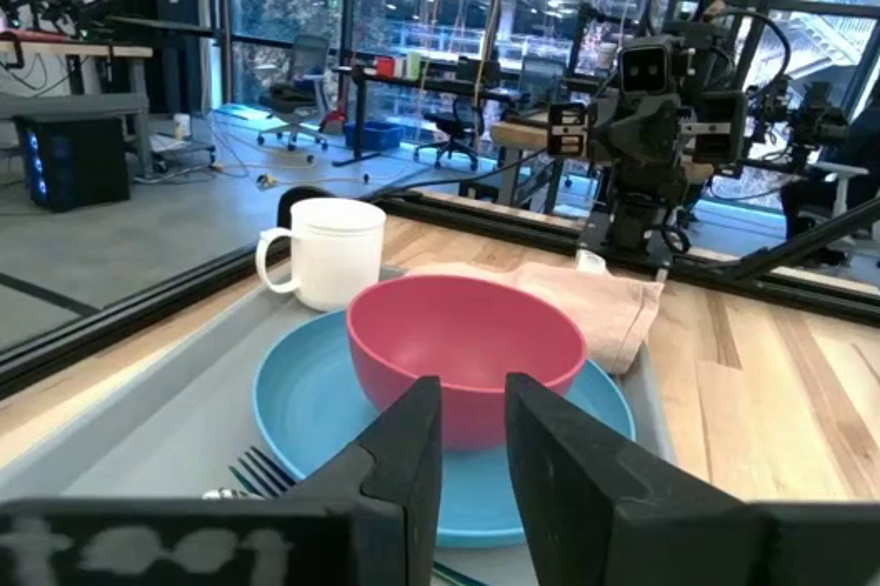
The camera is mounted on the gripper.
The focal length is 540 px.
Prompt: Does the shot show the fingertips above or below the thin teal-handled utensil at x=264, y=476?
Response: above

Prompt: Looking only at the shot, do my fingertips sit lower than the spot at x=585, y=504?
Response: no

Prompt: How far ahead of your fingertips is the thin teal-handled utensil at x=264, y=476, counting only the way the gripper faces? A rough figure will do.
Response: ~7 inches

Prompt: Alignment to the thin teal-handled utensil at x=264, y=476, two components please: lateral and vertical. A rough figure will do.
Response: left 4 inches / down 6 inches

